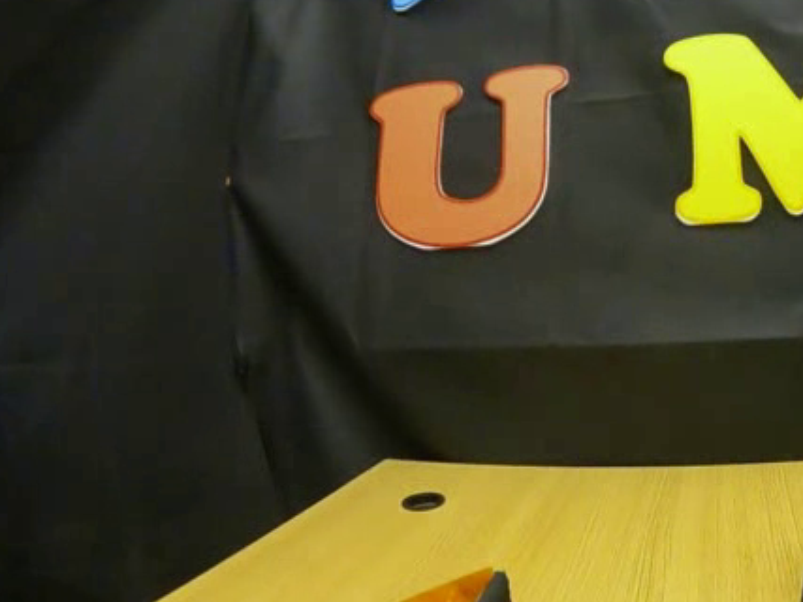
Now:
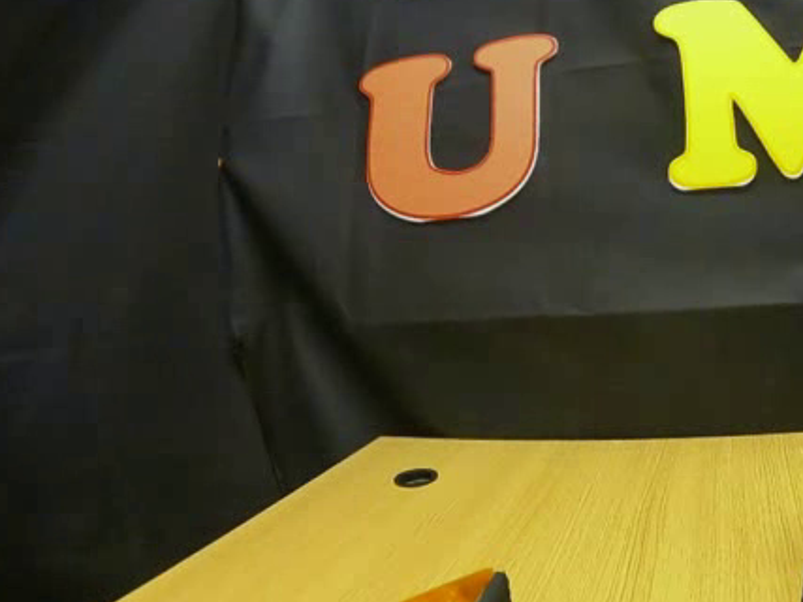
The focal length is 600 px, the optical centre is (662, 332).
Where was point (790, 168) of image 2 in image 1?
[794, 204]
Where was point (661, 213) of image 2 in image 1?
[666, 246]
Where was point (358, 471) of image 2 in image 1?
[365, 493]
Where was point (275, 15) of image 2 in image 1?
[286, 34]
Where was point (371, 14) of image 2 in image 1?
[382, 36]
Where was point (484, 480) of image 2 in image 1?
[491, 505]
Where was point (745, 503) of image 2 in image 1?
[749, 530]
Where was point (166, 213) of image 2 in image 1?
[175, 230]
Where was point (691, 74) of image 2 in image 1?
[699, 109]
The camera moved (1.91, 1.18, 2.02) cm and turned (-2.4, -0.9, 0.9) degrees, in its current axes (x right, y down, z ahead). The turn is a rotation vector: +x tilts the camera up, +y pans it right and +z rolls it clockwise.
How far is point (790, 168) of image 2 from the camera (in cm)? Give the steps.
Match in image 1: (794, 204)
Lens distortion: too large to triangulate
Depth by eye ≈ 77.3 cm
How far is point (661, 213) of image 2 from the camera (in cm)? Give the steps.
Match in image 1: (666, 246)
Lens distortion: too large to triangulate
Depth by eye ≈ 79.1 cm
